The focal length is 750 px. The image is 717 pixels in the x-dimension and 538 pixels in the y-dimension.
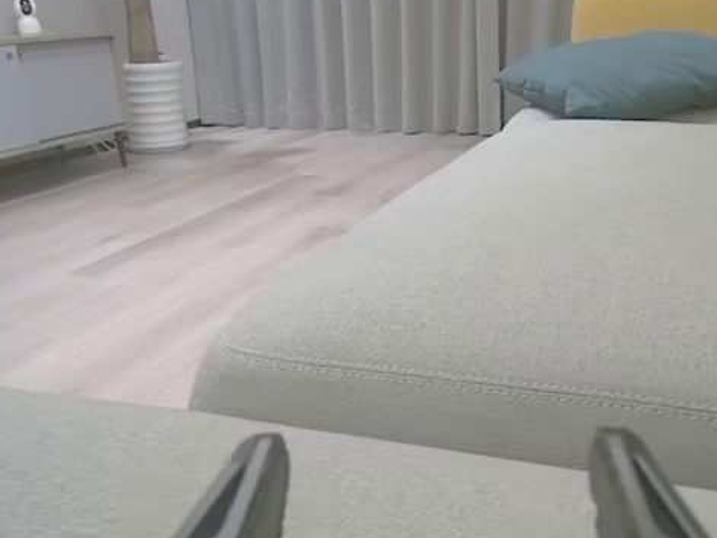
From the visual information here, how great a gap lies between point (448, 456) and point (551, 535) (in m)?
0.081

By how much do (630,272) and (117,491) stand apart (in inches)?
16.50

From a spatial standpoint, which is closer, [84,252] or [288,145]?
[84,252]

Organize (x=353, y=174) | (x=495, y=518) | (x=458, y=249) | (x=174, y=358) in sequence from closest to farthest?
(x=495, y=518) < (x=458, y=249) < (x=174, y=358) < (x=353, y=174)

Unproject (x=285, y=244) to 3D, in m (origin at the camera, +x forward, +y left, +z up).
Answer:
(2.034, 0.189, 0.059)

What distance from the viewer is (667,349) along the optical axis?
47.6 cm

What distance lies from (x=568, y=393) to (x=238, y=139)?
3.449 metres

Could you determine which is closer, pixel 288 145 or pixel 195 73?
pixel 288 145

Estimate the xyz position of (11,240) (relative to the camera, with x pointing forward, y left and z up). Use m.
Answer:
(2.212, 0.959, 0.071)

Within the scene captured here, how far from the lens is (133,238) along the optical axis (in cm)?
215.6

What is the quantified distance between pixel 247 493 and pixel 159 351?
1359 mm

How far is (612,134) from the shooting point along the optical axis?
48.85 inches

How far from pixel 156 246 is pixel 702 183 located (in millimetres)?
1528

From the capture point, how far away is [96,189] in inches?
111.42

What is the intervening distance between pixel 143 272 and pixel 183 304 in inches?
10.93

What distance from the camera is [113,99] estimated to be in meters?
3.125

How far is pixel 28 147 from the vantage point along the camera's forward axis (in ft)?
9.029

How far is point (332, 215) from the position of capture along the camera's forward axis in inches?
90.65

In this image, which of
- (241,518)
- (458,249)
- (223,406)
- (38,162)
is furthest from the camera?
(38,162)

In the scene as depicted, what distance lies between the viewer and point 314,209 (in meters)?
2.388

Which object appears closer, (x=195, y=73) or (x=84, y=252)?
(x=84, y=252)

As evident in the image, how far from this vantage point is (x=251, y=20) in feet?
13.180

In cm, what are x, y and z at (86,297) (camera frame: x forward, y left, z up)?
(171.6, 59.4, -6.9)
